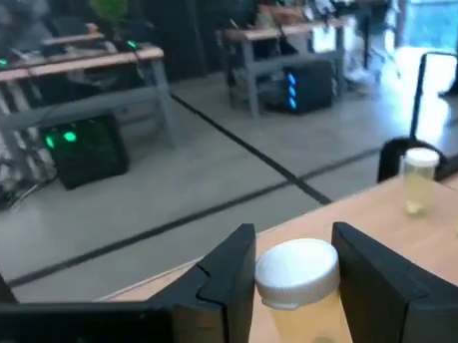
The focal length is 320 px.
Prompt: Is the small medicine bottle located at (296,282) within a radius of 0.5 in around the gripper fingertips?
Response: Nope

